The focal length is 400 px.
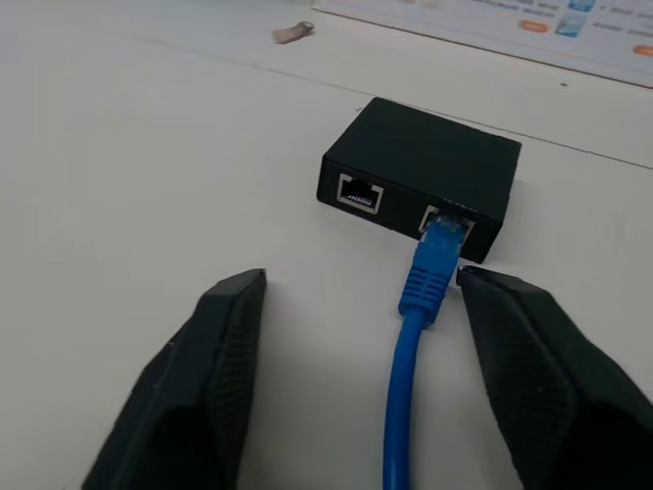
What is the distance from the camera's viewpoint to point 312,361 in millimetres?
95

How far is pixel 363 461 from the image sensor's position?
8.1 cm

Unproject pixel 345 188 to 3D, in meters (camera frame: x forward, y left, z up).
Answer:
(0.123, -0.007, 0.017)

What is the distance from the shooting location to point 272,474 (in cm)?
7.8

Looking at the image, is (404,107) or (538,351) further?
(404,107)

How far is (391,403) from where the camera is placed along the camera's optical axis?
8.4cm

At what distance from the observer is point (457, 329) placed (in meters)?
0.102

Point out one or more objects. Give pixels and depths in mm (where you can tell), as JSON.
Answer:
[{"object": "small black box", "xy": [423, 174], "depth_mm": 117}, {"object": "blue Ethernet cable", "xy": [413, 338]}]

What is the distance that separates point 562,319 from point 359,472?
4.8cm

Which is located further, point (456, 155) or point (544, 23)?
point (544, 23)

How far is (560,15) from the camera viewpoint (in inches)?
8.19

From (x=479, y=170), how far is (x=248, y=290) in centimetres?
7.8

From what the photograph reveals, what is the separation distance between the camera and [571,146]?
17.9cm

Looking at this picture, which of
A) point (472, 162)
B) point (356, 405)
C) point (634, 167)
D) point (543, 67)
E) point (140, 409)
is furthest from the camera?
point (543, 67)

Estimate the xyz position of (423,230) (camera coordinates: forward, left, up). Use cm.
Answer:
(11.9, -3.0, 0.4)

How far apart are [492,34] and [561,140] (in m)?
0.082

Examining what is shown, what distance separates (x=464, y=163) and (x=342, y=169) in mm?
38

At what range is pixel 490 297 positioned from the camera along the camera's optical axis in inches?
3.36
